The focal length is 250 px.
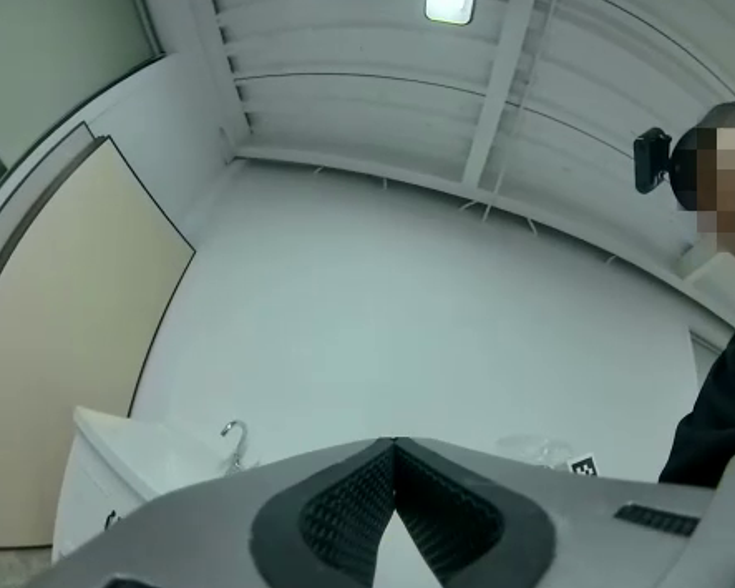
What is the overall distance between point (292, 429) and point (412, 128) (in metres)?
1.967

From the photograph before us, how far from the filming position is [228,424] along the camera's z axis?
102.8 centimetres

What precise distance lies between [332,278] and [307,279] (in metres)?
0.147

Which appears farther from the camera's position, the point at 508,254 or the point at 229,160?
the point at 229,160

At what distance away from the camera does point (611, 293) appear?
130.8 cm

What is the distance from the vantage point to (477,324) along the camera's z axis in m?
1.253

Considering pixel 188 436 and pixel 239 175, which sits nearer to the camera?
pixel 188 436

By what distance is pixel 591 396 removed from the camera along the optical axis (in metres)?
0.974

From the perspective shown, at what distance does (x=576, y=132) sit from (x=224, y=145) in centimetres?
271.6

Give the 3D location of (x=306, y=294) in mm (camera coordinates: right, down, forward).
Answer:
(-347, 2, 1409)

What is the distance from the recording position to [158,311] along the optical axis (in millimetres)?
1321

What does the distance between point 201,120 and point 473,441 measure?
2.869 m

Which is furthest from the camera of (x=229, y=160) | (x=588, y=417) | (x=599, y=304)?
(x=229, y=160)

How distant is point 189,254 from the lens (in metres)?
1.573

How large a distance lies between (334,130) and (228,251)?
47.85 inches

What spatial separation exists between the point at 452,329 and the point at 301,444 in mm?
920

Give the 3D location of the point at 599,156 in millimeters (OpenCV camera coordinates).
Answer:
(1441, -919, 1120)

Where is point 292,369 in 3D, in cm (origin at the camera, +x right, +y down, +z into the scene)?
(-37.0, 36.5, 117.7)

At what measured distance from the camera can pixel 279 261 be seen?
5.081 ft

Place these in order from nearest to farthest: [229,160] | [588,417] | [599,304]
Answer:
[588,417] → [599,304] → [229,160]

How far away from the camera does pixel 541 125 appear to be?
3.899 ft

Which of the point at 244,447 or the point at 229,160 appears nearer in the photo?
the point at 244,447

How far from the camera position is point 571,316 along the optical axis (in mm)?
1238
